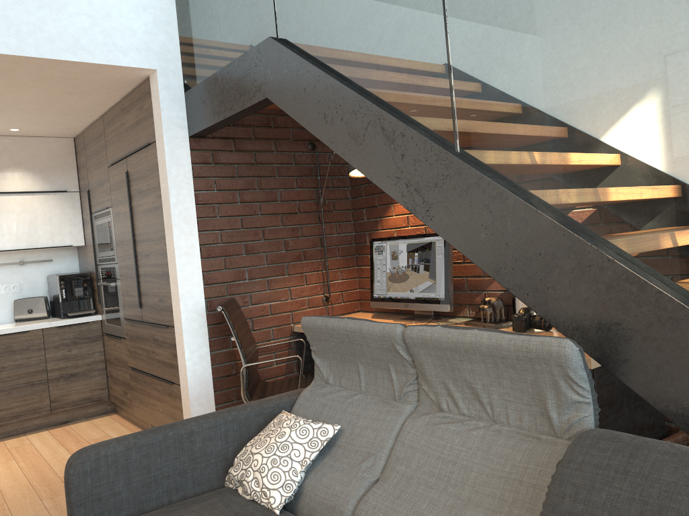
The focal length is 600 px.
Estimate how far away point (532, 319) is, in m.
2.932
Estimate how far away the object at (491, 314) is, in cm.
327.2
